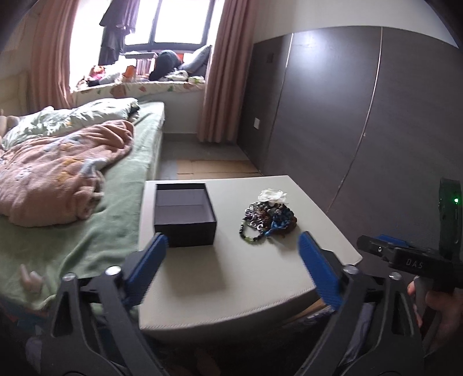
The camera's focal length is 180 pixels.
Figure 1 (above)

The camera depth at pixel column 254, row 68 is 148.6cm.
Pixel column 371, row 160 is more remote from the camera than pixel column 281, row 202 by 17.3cm.
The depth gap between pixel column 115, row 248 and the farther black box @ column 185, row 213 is 10.2cm.
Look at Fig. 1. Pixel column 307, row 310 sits 57.6cm from the camera.
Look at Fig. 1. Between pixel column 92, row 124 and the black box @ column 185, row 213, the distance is 75.5cm.
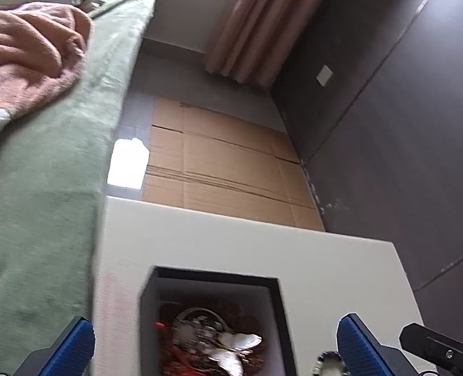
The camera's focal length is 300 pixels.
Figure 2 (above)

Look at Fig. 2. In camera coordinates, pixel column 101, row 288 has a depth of 22.7cm.
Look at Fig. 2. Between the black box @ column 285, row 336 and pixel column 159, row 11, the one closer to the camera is the black box @ column 285, row 336.
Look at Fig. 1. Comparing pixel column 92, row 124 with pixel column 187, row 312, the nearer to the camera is pixel column 187, row 312.
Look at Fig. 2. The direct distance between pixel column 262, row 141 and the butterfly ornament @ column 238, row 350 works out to 125.7cm.
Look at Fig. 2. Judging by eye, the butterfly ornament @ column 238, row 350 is 20.6cm from the camera.
